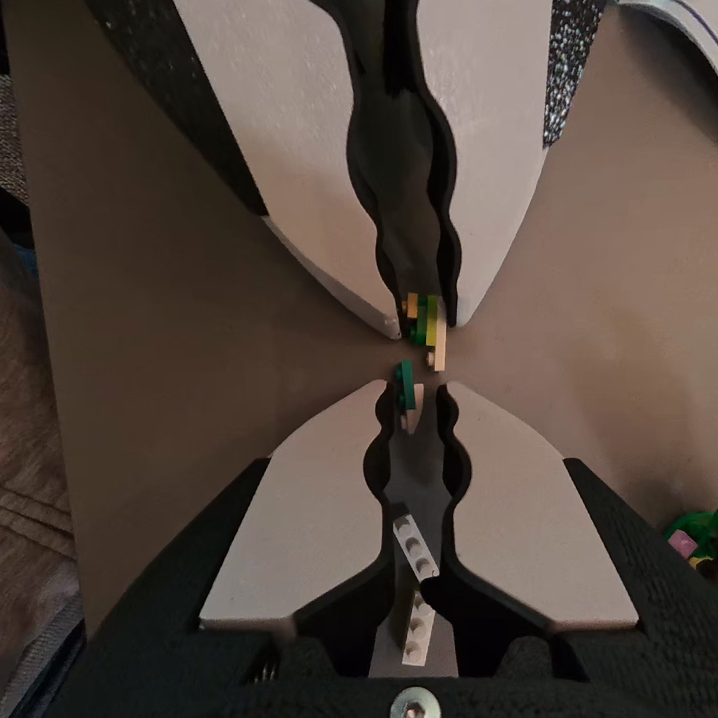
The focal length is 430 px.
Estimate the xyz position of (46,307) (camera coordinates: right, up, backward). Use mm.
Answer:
(-95, 13, -155)

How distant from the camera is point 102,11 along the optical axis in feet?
0.29

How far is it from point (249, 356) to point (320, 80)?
83 millimetres

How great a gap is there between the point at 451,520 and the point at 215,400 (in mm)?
99

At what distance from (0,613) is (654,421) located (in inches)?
11.23

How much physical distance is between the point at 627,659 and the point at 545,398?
10.4 cm

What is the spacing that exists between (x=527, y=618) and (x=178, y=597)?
0.05 m

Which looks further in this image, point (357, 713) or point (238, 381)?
point (238, 381)

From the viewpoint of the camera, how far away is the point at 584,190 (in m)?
0.15

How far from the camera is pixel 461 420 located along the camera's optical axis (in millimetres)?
103

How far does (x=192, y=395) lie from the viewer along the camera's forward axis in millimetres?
151

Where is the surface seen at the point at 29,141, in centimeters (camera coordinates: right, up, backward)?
(-9.7, 6.3, -15.9)

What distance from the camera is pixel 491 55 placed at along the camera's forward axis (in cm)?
9.1

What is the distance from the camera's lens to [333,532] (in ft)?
0.25

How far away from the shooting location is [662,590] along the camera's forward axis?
57mm

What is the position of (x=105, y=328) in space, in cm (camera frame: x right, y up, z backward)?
(-7.8, 0.7, -15.3)

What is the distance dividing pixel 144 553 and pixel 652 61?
24.1cm

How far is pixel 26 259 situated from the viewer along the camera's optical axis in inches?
12.68

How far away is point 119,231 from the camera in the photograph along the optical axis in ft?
0.51
